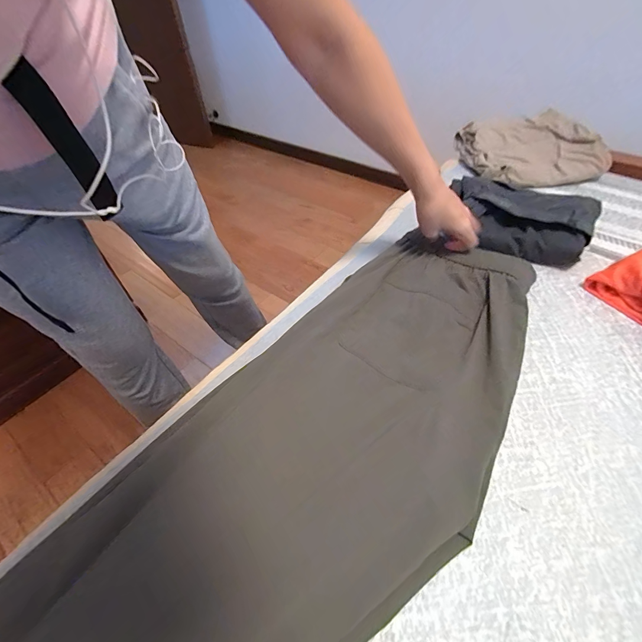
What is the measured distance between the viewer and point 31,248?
17.80 inches

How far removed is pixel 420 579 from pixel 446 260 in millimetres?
428

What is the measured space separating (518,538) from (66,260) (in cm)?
66.1

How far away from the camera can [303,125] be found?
222.8 cm

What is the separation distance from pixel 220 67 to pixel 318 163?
870 millimetres

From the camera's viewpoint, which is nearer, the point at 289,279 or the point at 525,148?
the point at 525,148

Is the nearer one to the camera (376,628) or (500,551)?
(376,628)

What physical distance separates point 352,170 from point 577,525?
6.931ft

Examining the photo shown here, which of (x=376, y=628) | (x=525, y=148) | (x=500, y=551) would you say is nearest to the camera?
(x=376, y=628)

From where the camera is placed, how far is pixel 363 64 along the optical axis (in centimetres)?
35.6

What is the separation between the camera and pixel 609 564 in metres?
0.301

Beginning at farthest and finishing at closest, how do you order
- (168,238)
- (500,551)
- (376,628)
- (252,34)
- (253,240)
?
(252,34) → (253,240) → (168,238) → (500,551) → (376,628)

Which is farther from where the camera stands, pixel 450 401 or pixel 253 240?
pixel 253 240

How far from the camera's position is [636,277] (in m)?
0.464

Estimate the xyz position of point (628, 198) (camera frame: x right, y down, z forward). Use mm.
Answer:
(627, -250, 685)

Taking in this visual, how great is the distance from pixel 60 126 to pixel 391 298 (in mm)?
435

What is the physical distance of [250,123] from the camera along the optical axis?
2330 millimetres

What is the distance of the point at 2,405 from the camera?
1.019 meters

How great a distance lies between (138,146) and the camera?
0.454 metres

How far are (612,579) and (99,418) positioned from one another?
1.177 metres

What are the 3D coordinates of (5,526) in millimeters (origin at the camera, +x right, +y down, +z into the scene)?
(-796, 517, 847)

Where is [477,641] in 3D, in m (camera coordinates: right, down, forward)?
(0.126, 0.256, 0.269)

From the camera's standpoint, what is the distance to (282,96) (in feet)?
7.218
